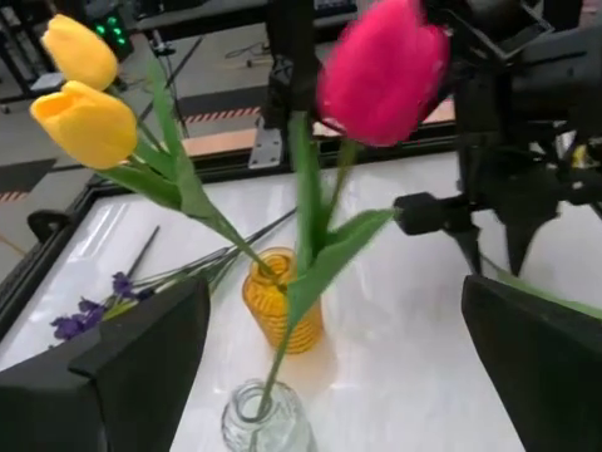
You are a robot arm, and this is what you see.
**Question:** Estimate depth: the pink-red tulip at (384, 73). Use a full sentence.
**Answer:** The pink-red tulip at (384, 73) has a depth from the camera of 5.0 inches.

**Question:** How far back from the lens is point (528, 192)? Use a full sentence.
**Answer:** From the lens, point (528, 192) is about 12.6 inches away.

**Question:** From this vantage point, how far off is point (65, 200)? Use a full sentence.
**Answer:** From where the picture was taken, point (65, 200) is about 100.0 inches away.

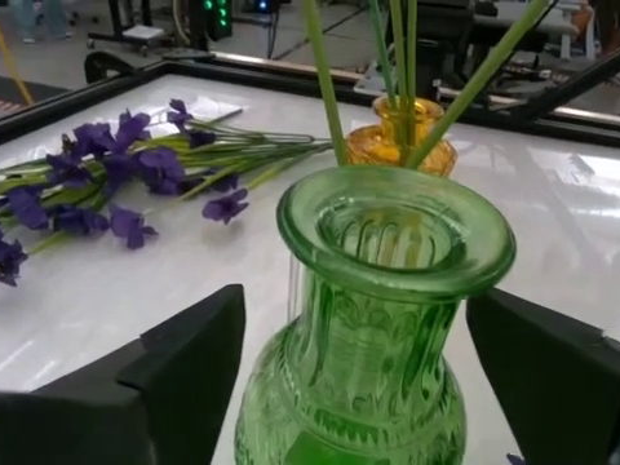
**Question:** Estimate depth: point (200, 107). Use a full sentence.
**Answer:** Point (200, 107) has a depth from the camera of 20.7 inches.

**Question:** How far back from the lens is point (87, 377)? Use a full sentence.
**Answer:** From the lens, point (87, 377) is about 2.4 inches away.

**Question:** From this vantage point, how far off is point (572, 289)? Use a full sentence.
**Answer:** From where the picture was taken, point (572, 289) is about 11.3 inches away.

